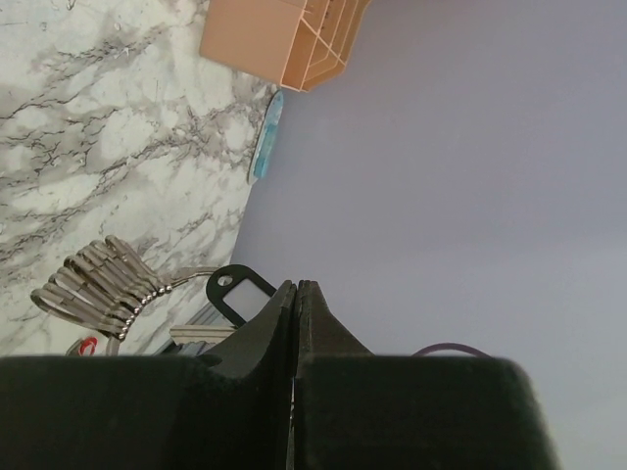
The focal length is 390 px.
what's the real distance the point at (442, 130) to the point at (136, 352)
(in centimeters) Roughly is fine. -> About 59 centimeters
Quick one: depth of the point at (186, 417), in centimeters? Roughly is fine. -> About 3 centimeters
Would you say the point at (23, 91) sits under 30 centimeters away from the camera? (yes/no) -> Yes
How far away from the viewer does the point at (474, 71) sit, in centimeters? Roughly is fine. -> About 63 centimeters
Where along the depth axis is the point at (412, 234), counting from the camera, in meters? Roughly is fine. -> About 0.72 meters
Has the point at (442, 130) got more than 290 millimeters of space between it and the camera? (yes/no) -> Yes
